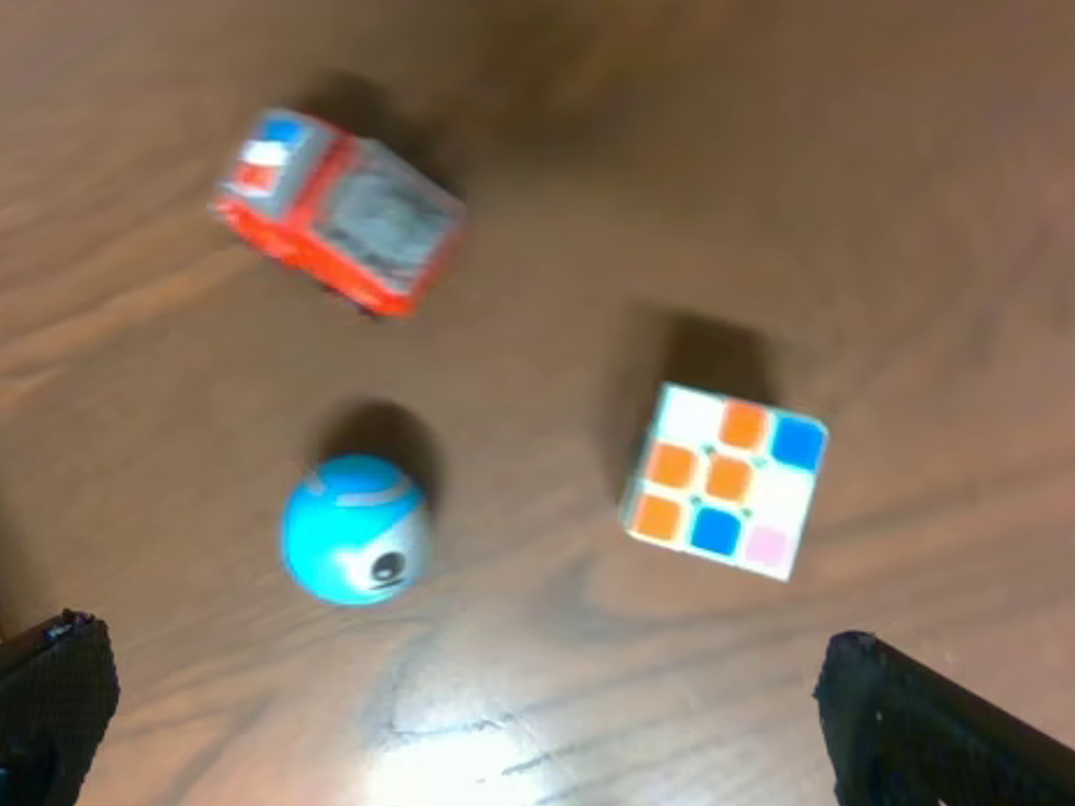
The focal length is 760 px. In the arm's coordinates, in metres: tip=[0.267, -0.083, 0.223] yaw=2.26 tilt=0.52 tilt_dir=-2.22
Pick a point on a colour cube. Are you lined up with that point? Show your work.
Colour cube: at (723, 486)
Where the gripper would land: (534, 526)
Gap right in the image ≈ 0.068 m
Gap up in the image ≈ 0.020 m
Image right, in the arm's axes = (cos(yaw), sin(yaw)) = (cos(2.26), sin(2.26)) = (-0.636, 0.772)
Image up, in the arm's axes = (-sin(yaw), cos(yaw)) = (-0.772, -0.636)
Move = gap right × image right + gap up × image up = 0.068 × (-0.636, 0.772) + 0.020 × (-0.772, -0.636) = (-0.059, 0.040) m
Target = tip + move = (0.267, -0.083) + (-0.059, 0.040) = (0.208, -0.043) m
Distance to move = √((-0.059)² + 0.040²) = 0.071 m
Lined up (within 0.02 m)? 0.071 ≥ 0.02, so no
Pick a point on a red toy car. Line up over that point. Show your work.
Red toy car: at (323, 198)
Where the gripper would land: (534, 526)
Gap right in the image ≈ -0.071 m
Gap up in the image ≈ 0.122 m
Image right, in the arm's axes = (cos(yaw), sin(yaw)) = (cos(2.26), sin(2.26)) = (-0.636, 0.772)
Image up, in the arm's axes = (-sin(yaw), cos(yaw)) = (-0.772, -0.636)
Move = gap right × image right + gap up × image up = -0.071 × (-0.636, 0.772) + 0.122 × (-0.772, -0.636) = (-0.049, -0.132) m
Target = tip + move = (0.267, -0.083) + (-0.049, -0.132) = (0.218, -0.215) m
Distance to move = √((-0.049)² + (-0.132)²) = 0.141 m
Lined up before moving (within 0.02 m)? 0.141 ≥ 0.02, so no
